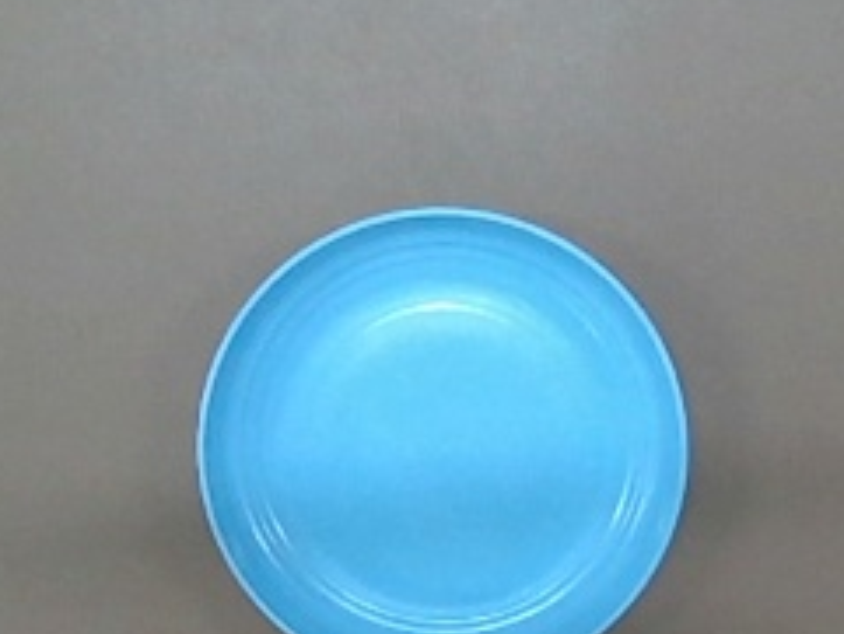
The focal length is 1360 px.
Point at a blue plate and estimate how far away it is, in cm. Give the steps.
Location: (446, 432)
Edge pixels: (201, 450), (688, 450)
Apparent size = 688 − 201 = 487 px
Real size ≈ 19.7 cm
Distance from the camera = focal length × real size / apparent size = 1360 × 19.7 / 487 = 55.0 cm
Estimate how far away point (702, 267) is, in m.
0.562
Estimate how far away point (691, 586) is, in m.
0.585
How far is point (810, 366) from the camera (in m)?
0.570
